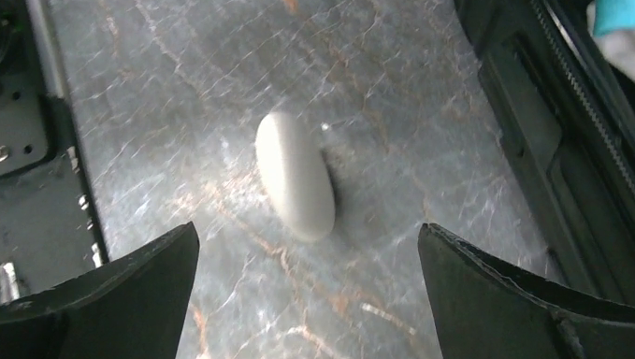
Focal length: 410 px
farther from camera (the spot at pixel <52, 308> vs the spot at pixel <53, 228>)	The spot at pixel <53, 228>
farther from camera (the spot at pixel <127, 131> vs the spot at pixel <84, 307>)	The spot at pixel <127, 131>
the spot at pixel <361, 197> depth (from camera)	10 inches
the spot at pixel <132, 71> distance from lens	11 inches
